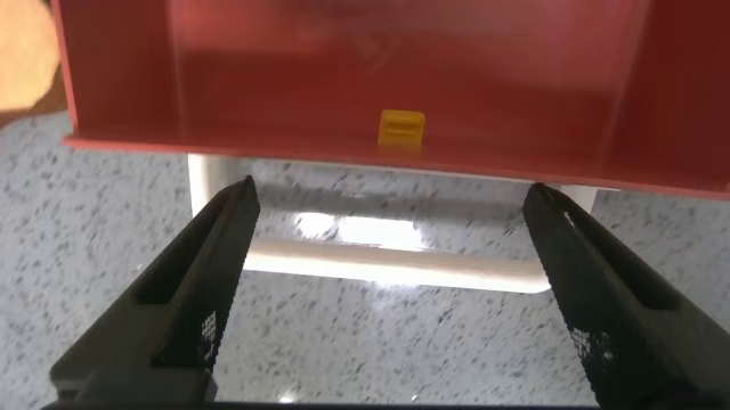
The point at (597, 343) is 9.7 centimetres above the counter.
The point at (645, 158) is 2.6 centimetres above the counter.
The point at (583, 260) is 8.6 centimetres above the counter.
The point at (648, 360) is 11.2 centimetres above the counter.
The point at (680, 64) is 2.7 centimetres above the counter.
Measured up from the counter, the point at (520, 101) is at 0.0 centimetres.
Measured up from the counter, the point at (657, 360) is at 11.4 centimetres.
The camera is 17.0 centimetres above the counter.
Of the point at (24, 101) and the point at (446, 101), the point at (446, 101) is lower.
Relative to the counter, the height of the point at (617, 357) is 10.4 centimetres.
